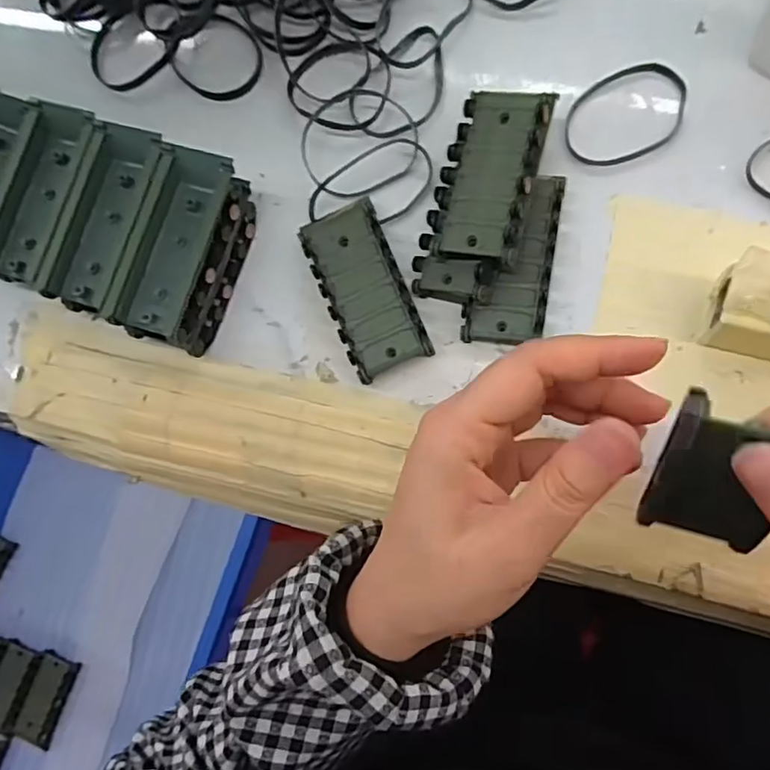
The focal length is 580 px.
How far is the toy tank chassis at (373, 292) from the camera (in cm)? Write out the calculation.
Opposite edges: (331, 213), (397, 366)
True size ≈ 8.9 cm
Size in pixels = √((397 − 331)² + (366 − 213)²) = 167 px
Distance = focal length × true size / size in pixels = 580 × 8.9 / 167 = 30.9 cm
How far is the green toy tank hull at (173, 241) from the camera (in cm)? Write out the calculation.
Opposite edges: (224, 157), (151, 339)
True size ≈ 10.7 cm
Size in pixels = √((224 − 151)² + (339 − 157)²) = 196 px
Distance = focal length × true size / size in pixels = 580 × 10.7 / 196 = 31.7 cm
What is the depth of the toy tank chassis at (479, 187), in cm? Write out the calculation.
Opposite edges: (516, 92), (464, 260)
True size ≈ 8.9 cm
Size in pixels = √((516 − 464)² + (260 − 92)²) = 176 px
Distance = focal length × true size / size in pixels = 580 × 8.9 / 176 = 29.3 cm
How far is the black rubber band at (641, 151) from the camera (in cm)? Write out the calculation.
Opposite edges: (565, 146), (687, 85)
True size ≈ 7.3 cm
Size in pixels = √((687 − 565)² + (146 − 85)²) = 136 px
Distance = focal length × true size / size in pixels = 580 × 7.3 / 136 = 31.1 cm
